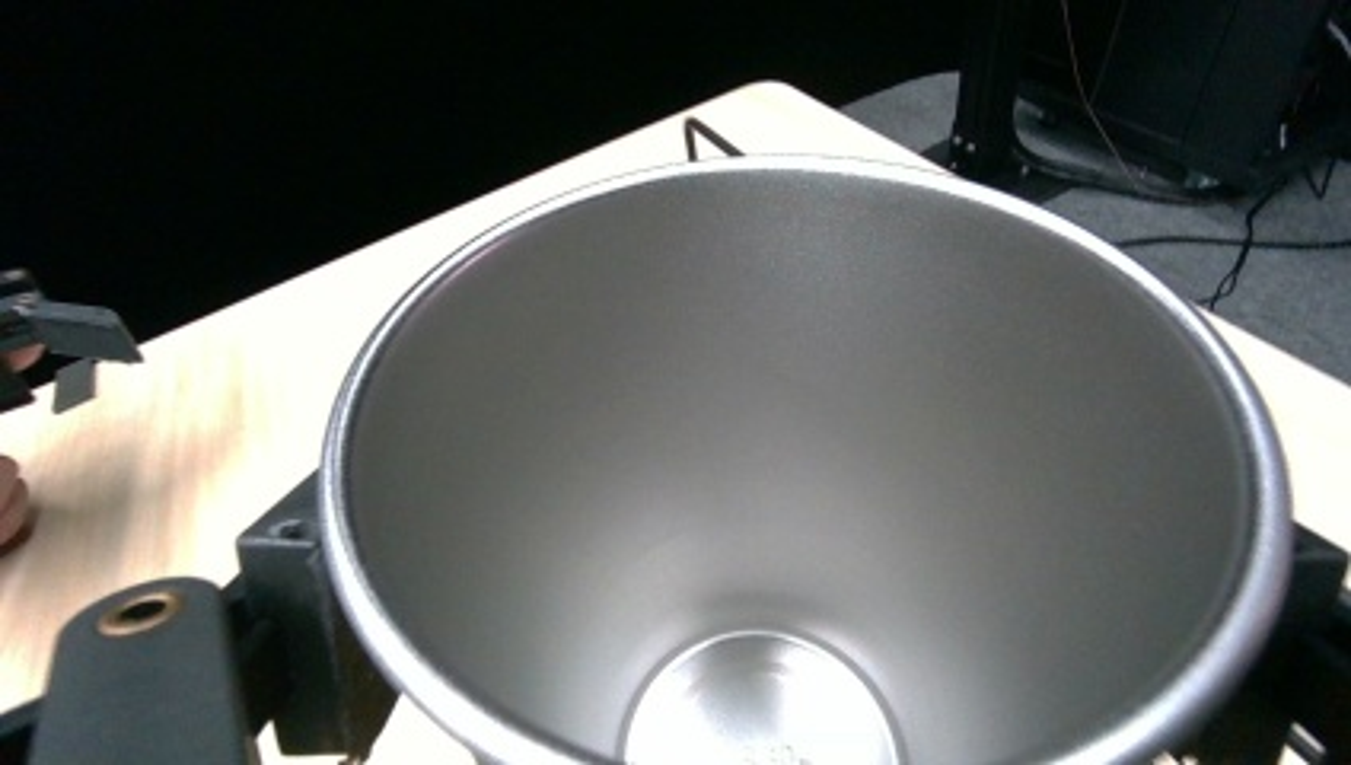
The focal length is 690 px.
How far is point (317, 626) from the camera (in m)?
0.061
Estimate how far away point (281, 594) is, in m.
0.060
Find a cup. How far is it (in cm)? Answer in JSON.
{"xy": [794, 476], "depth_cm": 10.8}
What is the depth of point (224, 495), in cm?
33.5
